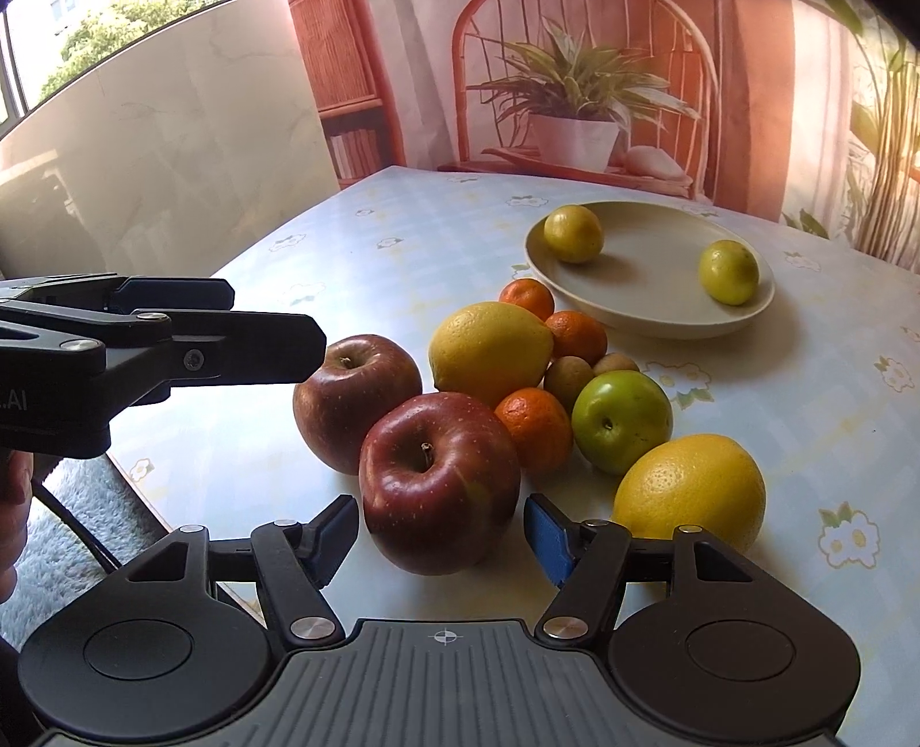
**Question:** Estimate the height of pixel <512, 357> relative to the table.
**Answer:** 4.0 cm

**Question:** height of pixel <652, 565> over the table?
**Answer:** 7.8 cm

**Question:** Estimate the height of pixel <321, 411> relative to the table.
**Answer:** 5.0 cm

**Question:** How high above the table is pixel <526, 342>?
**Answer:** 4.2 cm

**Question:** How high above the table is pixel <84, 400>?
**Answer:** 14.2 cm

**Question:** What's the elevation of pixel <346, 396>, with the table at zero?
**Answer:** 5.2 cm

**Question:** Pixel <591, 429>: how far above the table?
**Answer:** 3.0 cm

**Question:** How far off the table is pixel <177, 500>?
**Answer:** 0.0 cm

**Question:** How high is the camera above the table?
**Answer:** 17.0 cm

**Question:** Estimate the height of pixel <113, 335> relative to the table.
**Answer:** 14.1 cm

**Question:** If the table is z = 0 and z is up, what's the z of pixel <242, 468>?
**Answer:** 0.0 cm

